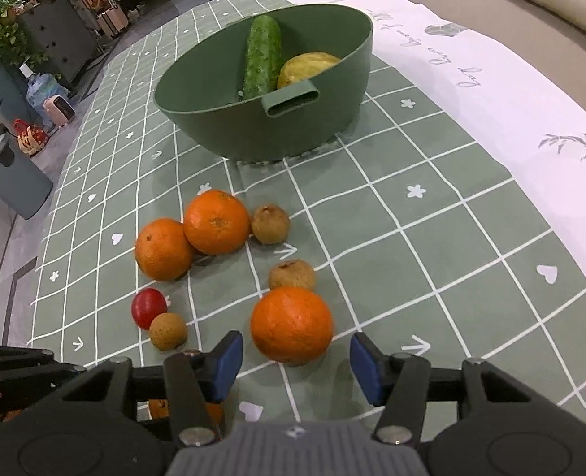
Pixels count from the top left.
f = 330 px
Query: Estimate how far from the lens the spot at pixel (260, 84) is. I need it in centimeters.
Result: About 27.8 centimeters from the camera.
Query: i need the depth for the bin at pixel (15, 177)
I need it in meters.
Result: Estimated at 1.135 meters.
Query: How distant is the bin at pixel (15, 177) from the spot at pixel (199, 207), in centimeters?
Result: Straight line: 155.0 centimeters.
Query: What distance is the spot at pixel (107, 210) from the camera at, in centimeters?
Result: Estimated at 32.2 centimeters.
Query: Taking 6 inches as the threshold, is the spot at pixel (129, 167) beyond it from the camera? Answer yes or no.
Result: Yes.
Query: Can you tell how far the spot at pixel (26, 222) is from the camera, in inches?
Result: The spot at pixel (26, 222) sits about 50.5 inches away.
